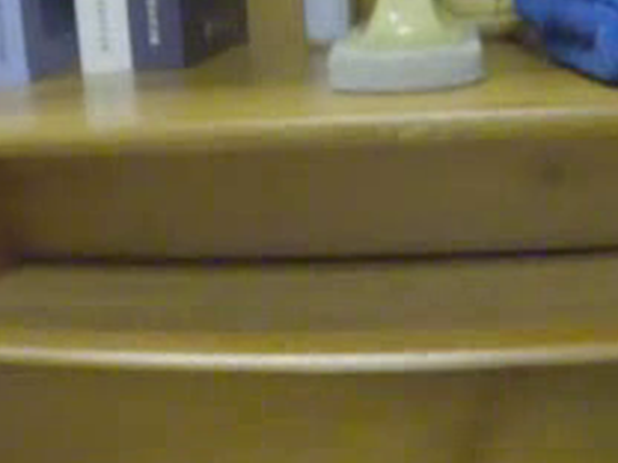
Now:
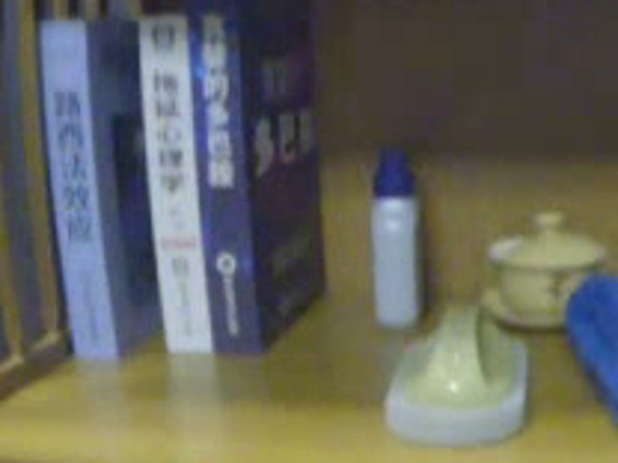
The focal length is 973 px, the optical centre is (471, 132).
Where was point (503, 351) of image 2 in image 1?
[454, 15]
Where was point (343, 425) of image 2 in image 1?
[277, 96]
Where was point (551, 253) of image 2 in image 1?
out of view
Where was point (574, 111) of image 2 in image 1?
out of view
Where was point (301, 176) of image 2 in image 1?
out of view
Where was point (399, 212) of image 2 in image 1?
out of view
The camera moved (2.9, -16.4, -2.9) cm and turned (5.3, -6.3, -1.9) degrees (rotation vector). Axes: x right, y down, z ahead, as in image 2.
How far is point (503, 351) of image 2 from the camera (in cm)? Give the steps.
Same point in image 1: (454, 15)
Lens distortion: too large to triangulate
Depth: about 51.6 cm
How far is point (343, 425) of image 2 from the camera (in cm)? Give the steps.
Same point in image 1: (277, 96)
Lens distortion: too large to triangulate
Depth: about 50.4 cm
